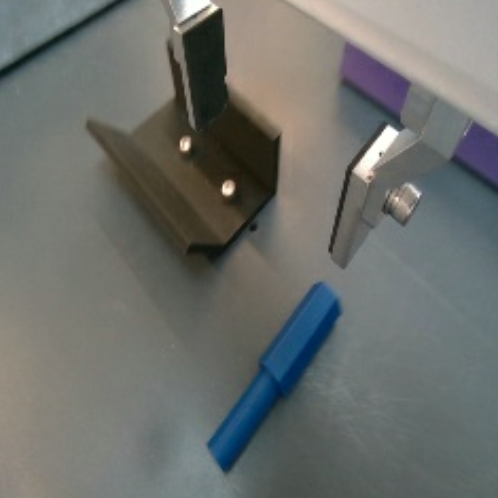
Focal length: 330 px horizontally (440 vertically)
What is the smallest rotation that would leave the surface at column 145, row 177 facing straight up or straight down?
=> approx. 51 deg
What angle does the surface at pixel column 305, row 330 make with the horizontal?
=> approx. 4 deg
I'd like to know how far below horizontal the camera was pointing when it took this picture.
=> approx. 60 deg
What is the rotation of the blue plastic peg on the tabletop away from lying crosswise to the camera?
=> approx. 46 deg
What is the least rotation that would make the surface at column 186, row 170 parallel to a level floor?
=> approx. 0 deg
